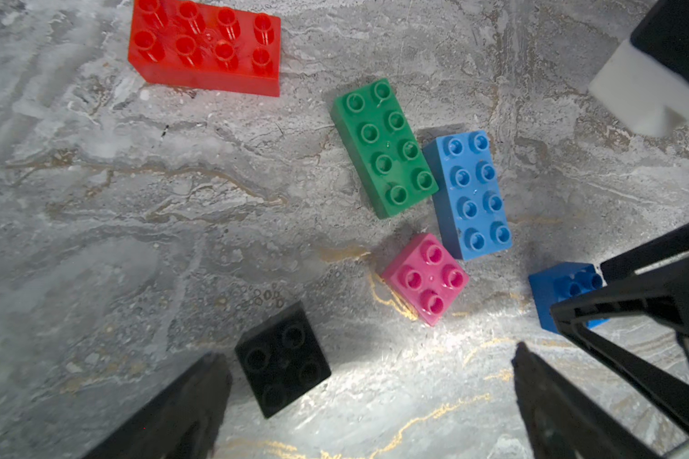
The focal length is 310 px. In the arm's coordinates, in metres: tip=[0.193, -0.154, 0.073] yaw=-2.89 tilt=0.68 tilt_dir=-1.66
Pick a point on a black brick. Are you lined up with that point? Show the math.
Black brick: pixel (282, 361)
Where the gripper would land if lowered straight down: (339, 325)
Error right in the image ~ -0.027 m
Error up in the image ~ -0.009 m
Image right, in the arm's axes = (cos(yaw), sin(yaw)) = (cos(-2.89), sin(-2.89)) = (-0.969, -0.249)
Image up, in the arm's axes = (-sin(yaw), cos(yaw)) = (0.249, -0.969)
Move = error right * image right + error up * image up = -0.027 * (-0.969, -0.249) + (-0.009) * (0.249, -0.969) = (0.024, 0.015) m
Goal = tip + move = (0.193, -0.154) + (0.024, 0.015) = (0.217, -0.139) m
Distance to move = sqrt(0.024**2 + 0.015**2) = 0.028 m
Lined up (within 0.02 m)? 0.028 >= 0.02, so no
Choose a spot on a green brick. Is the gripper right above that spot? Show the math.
Green brick: pixel (383, 149)
Where the gripper would land if lowered straight down: (339, 325)
Error right in the image ~ 0.019 m
Error up in the image ~ 0.084 m
Image right, in the arm's axes = (cos(yaw), sin(yaw)) = (cos(-2.89), sin(-2.89)) = (-0.969, -0.249)
Image up, in the arm's axes = (-sin(yaw), cos(yaw)) = (0.249, -0.969)
Move = error right * image right + error up * image up = 0.019 * (-0.969, -0.249) + 0.084 * (0.249, -0.969) = (0.003, -0.086) m
Goal = tip + move = (0.193, -0.154) + (0.003, -0.086) = (0.196, -0.240) m
Distance to move = sqrt(0.003**2 + (-0.086)**2) = 0.086 m
Lined up (within 0.02 m)? 0.086 >= 0.02, so no
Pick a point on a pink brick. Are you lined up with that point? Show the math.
Pink brick: pixel (426, 278)
Where the gripper would land if lowered straight down: (339, 325)
Error right in the image ~ 0.041 m
Error up in the image ~ 0.023 m
Image right, in the arm's axes = (cos(yaw), sin(yaw)) = (cos(-2.89), sin(-2.89)) = (-0.969, -0.249)
Image up, in the arm's axes = (-sin(yaw), cos(yaw)) = (0.249, -0.969)
Move = error right * image right + error up * image up = 0.041 * (-0.969, -0.249) + 0.023 * (0.249, -0.969) = (-0.034, -0.032) m
Goal = tip + move = (0.193, -0.154) + (-0.034, -0.032) = (0.159, -0.186) m
Distance to move = sqrt((-0.034)**2 + (-0.032)**2) = 0.047 m
Lined up (within 0.02 m)? 0.047 >= 0.02, so no
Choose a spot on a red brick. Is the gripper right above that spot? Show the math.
Red brick: pixel (206, 44)
Where the gripper would land if lowered straight down: (339, 325)
Error right in the image ~ -0.068 m
Error up in the image ~ 0.125 m
Image right, in the arm's axes = (cos(yaw), sin(yaw)) = (cos(-2.89), sin(-2.89)) = (-0.969, -0.249)
Image up, in the arm's axes = (-sin(yaw), cos(yaw)) = (0.249, -0.969)
Move = error right * image right + error up * image up = -0.068 * (-0.969, -0.249) + 0.125 * (0.249, -0.969) = (0.097, -0.104) m
Goal = tip + move = (0.193, -0.154) + (0.097, -0.104) = (0.290, -0.258) m
Distance to move = sqrt(0.097**2 + (-0.104)**2) = 0.142 m
Lined up (within 0.02 m)? 0.142 >= 0.02, so no
